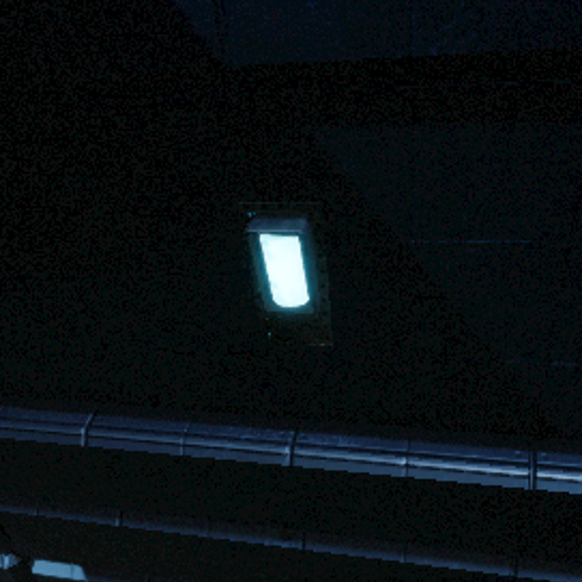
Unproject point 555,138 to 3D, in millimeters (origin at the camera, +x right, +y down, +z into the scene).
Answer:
(1131, -627, 3133)

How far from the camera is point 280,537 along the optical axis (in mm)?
4978

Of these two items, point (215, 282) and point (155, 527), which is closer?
point (215, 282)

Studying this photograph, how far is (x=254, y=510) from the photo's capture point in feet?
15.6

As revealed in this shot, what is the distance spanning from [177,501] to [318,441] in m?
1.26

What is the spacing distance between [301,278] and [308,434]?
4.24 ft

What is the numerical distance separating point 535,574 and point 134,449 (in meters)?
2.91

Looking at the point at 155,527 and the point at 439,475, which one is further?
the point at 155,527

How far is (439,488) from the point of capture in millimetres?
4237

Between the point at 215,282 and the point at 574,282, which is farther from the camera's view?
the point at 215,282

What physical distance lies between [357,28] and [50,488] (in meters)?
4.05

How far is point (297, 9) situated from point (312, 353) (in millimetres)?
1921

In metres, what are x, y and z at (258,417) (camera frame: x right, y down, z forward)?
(-0.23, 0.90, 4.68)

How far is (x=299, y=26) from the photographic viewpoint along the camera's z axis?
9.44 ft

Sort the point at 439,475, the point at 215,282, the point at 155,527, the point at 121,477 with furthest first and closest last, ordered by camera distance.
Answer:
the point at 155,527, the point at 121,477, the point at 439,475, the point at 215,282

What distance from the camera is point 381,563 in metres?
4.83

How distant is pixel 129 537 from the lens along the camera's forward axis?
5.33 meters

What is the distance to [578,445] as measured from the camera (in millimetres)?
4211

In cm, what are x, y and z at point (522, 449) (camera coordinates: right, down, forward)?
(144, 101, 422)

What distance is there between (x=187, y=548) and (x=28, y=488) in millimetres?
1351

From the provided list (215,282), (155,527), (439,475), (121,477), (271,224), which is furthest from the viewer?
(155,527)

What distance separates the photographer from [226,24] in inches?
115

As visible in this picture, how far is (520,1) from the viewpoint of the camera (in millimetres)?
2677
